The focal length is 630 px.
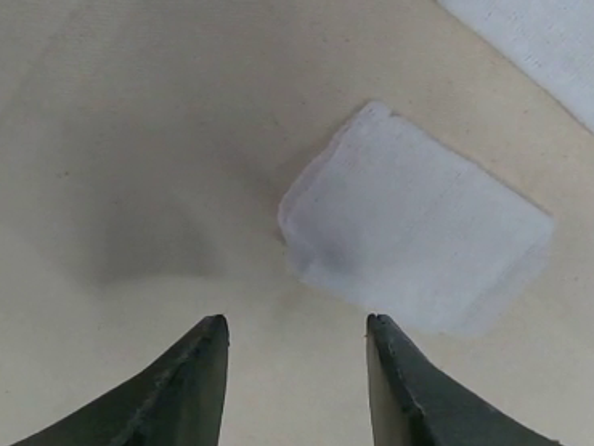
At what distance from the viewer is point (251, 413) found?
19.5 cm

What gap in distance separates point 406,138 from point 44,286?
0.099 metres

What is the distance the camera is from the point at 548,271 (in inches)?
6.73

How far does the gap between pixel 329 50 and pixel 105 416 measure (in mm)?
85

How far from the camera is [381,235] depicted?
16.1cm

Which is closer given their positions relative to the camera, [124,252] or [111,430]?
[111,430]

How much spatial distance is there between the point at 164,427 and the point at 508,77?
10.4 cm

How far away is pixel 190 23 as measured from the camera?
12.9cm

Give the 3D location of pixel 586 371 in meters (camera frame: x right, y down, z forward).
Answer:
(0.093, 0.047, 0.194)

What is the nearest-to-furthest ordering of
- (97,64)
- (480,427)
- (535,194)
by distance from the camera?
(480,427) < (97,64) < (535,194)

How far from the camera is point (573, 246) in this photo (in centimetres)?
16.6

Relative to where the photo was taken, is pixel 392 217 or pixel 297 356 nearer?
pixel 392 217

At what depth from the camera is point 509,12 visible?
0.130 metres

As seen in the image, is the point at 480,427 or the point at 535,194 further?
the point at 535,194

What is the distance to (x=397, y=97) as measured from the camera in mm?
140

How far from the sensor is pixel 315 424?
0.199 m

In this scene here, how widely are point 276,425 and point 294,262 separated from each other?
0.064m

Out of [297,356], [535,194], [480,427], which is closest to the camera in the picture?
[480,427]

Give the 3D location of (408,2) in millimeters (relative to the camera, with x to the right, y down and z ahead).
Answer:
(23, -46, 129)

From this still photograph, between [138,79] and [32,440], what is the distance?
0.079 m

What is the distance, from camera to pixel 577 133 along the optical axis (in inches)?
5.84

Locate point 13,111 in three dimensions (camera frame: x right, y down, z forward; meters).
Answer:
(-0.061, -0.024, 0.138)

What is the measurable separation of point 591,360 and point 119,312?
14.3cm
